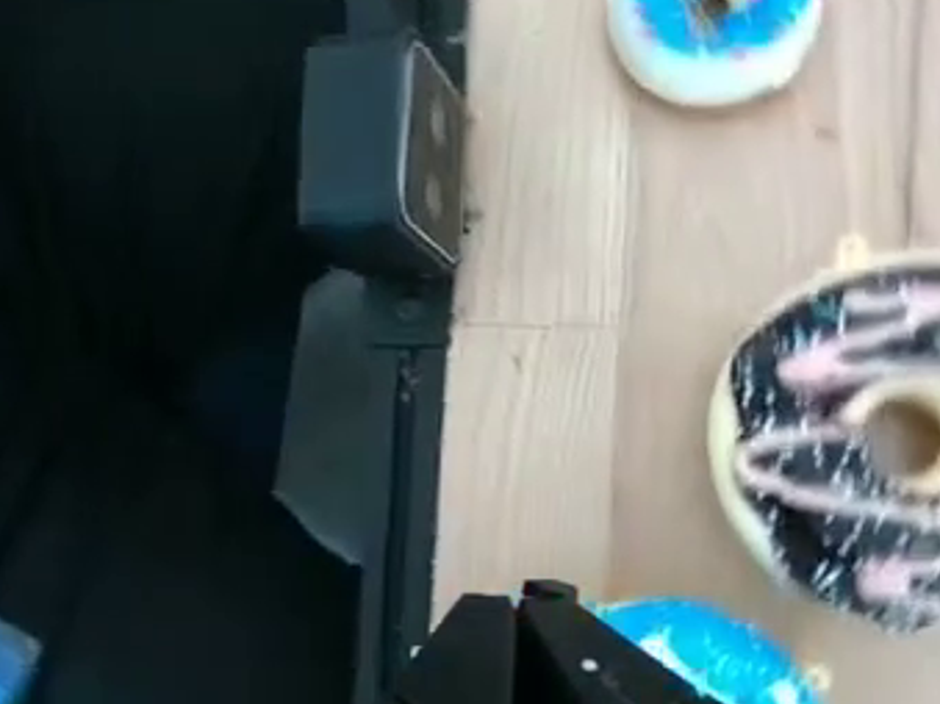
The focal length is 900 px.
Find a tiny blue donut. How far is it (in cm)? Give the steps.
Location: (711, 15)
Edges: (611, 33), (816, 33)
Span in the image = 816 − 611 = 205 px
True span ≈ 4.7 cm
Distance = focal length × true span / span in the image = 900 × 4.7 / 205 = 20.6 cm
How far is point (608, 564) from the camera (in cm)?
21.7
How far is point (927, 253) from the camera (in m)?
0.204
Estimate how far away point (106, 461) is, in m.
0.444
